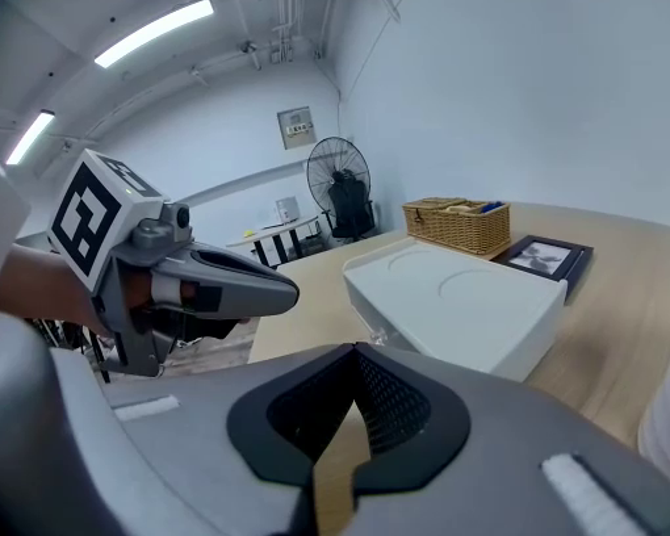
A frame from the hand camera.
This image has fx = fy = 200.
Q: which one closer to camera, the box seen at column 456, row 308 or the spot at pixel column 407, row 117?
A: The box seen at column 456, row 308 is closest.
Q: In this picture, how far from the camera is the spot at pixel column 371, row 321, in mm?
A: Estimated at 249mm.
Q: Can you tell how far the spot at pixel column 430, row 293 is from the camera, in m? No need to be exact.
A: 0.19m or so.
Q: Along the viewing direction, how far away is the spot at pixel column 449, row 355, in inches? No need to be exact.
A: Close to 5in.
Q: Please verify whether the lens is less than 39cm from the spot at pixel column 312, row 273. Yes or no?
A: no
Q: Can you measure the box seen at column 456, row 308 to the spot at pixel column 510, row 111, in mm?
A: Estimated: 912mm.
